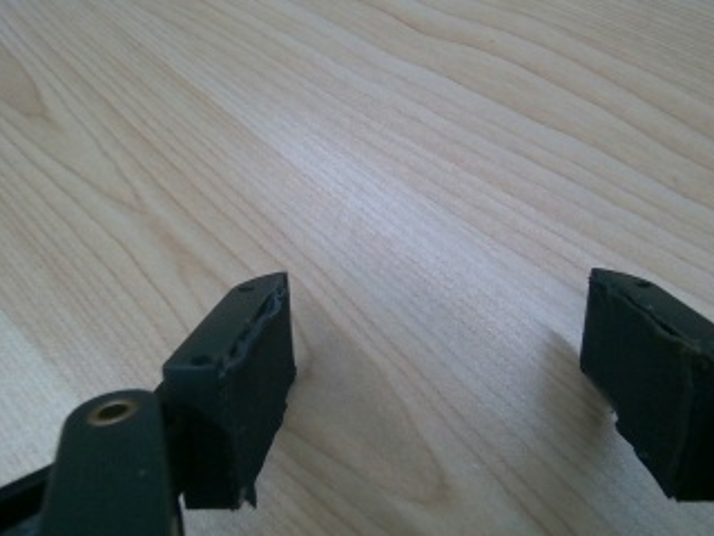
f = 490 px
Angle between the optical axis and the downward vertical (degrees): 31
